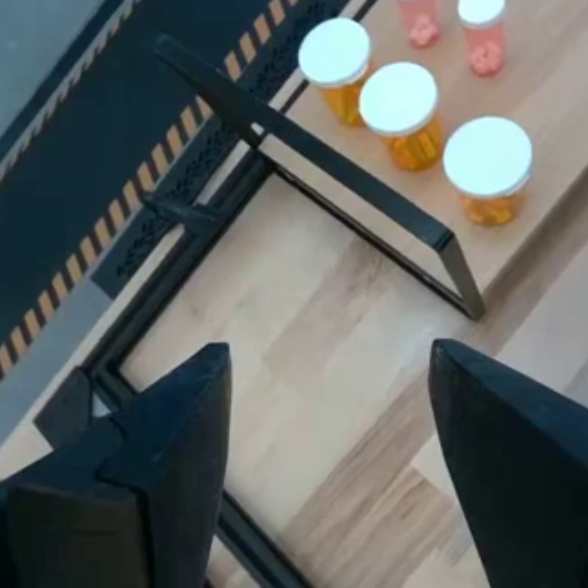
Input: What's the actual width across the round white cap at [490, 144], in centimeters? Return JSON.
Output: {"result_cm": 4.3}
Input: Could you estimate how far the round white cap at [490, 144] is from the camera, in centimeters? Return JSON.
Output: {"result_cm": 31.4}
